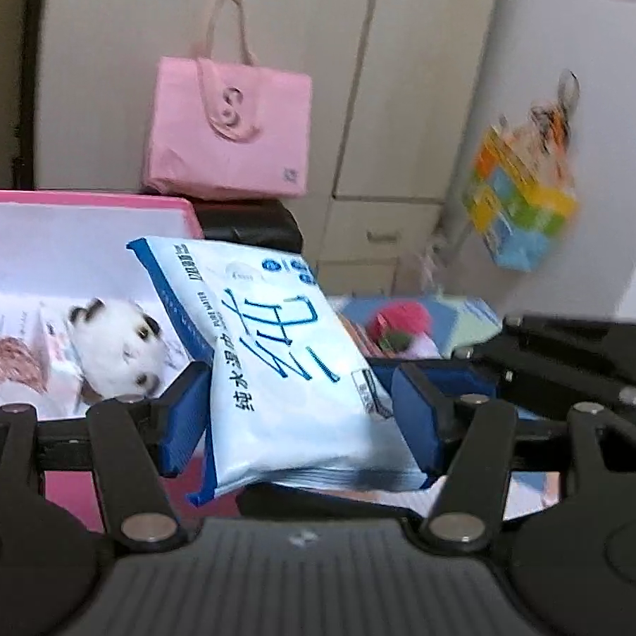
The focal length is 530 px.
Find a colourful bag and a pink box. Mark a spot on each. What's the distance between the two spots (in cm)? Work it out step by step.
Colourful bag: pixel (229, 134), depth ≈ 101.7 cm
Pink box: pixel (48, 245), depth ≈ 43.4 cm
Offset in the image plane ≈ 24.3 cm
Depth offset = 101.7 − 43.4 = 58.3 cm
Distance = √(offset in the image plane² + depth offset²) = √(24.3² + 58.3²) = 63.2 cm
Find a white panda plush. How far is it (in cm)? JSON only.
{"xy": [119, 346], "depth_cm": 33.9}
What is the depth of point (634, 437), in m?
0.079
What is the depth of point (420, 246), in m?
1.482
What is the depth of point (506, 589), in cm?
4.5
